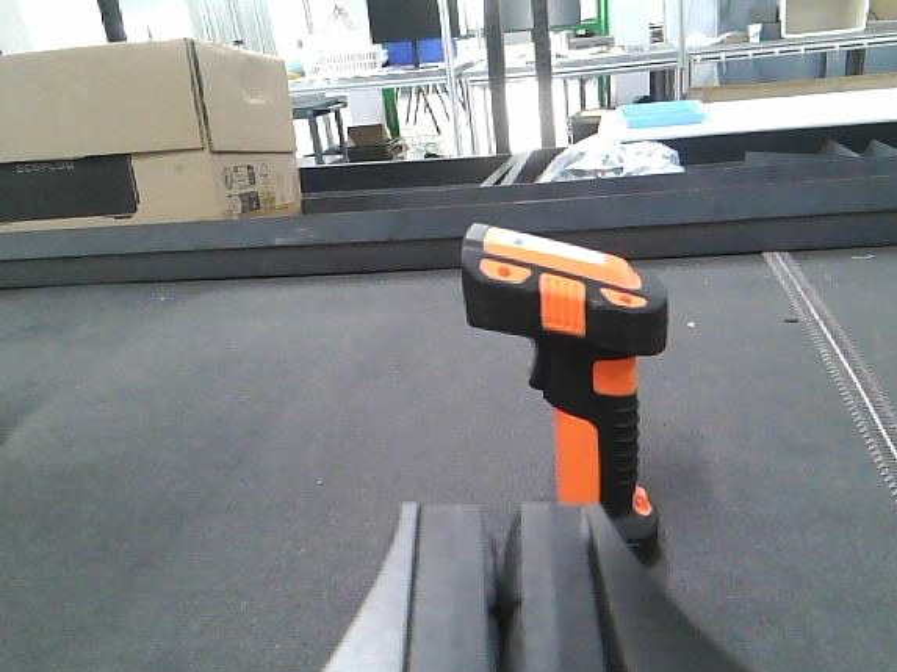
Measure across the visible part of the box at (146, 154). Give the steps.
Physical size: about 22.3 cm
Edge pixels: (140, 43), (150, 221)
Size in the image = sqrt((150 - 140)^2 + (221 - 43)^2) = 178 px
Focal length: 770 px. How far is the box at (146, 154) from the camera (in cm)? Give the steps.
Distance = focal length * physical size / size in the image = 770 * 22.3 / 178 = 96.5 cm
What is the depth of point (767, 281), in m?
0.817
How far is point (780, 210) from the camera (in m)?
0.889
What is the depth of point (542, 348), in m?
0.389
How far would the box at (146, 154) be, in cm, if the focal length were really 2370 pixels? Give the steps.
Distance = focal length * physical size / size in the image = 2370 * 22.3 / 178 = 296.9 cm
